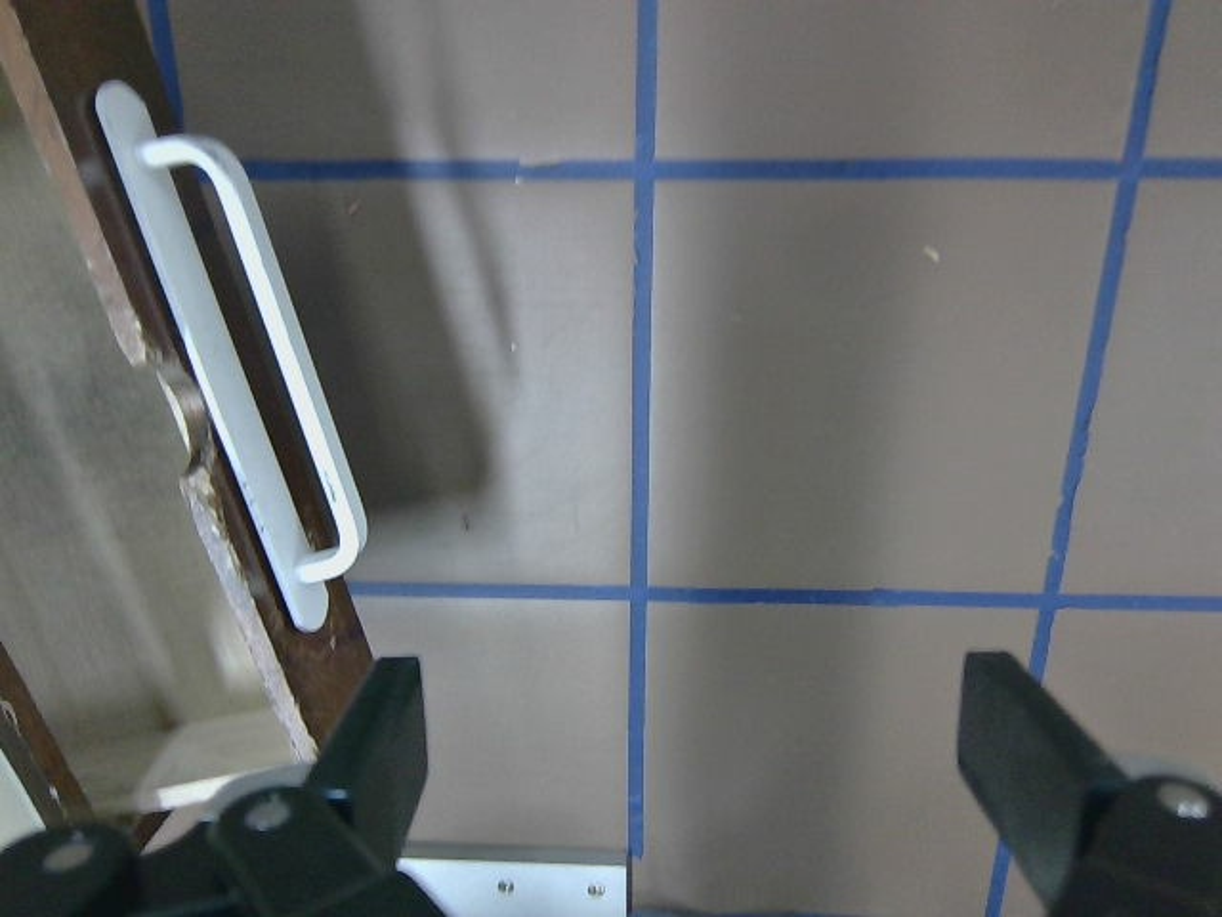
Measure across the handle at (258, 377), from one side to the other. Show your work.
Actual size: about 16.5 cm
Opposite edges: (169, 139), (333, 575)
Size in the image = sqrt((333 - 169)^2 + (575 - 139)^2) = 466 px
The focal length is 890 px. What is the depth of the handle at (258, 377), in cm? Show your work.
Distance = focal length * actual size / size in the image = 890 * 16.5 / 466 = 31.5 cm
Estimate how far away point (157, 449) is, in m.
0.379
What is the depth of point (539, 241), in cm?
46.1
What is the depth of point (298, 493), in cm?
35.5
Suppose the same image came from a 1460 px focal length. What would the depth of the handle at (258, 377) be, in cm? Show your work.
Distance = focal length * actual size / size in the image = 1460 * 16.5 / 466 = 51.7 cm
